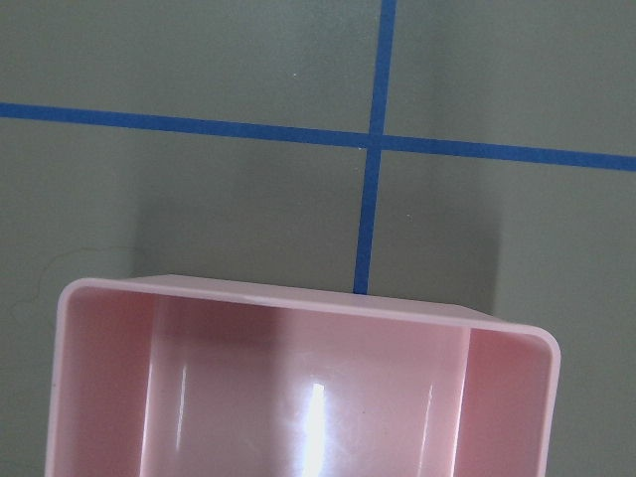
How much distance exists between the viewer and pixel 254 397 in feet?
1.066

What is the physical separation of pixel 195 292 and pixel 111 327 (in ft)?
0.263

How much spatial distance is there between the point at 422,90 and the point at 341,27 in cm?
7.1

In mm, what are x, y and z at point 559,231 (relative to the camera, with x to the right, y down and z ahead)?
(167, -4, 318)

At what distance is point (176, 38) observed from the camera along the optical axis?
32.0cm

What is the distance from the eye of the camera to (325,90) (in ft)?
1.046

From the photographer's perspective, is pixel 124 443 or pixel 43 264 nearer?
pixel 124 443

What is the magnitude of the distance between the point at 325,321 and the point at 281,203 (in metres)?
0.088

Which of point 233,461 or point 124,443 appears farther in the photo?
point 233,461

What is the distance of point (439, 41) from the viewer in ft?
1.034

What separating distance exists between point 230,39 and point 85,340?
0.708 feet

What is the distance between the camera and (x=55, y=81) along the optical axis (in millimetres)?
324

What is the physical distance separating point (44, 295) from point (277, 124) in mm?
208

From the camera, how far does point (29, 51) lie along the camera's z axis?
1.064ft

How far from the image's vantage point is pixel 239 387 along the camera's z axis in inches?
12.78

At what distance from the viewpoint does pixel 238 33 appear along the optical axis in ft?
1.047

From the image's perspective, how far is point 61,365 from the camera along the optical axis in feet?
0.741

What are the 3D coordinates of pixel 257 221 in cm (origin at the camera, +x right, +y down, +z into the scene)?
(-4.3, -1.1, 32.3)

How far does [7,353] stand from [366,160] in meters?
0.294

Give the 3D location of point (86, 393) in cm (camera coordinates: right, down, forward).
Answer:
(-12.7, 8.5, 25.0)
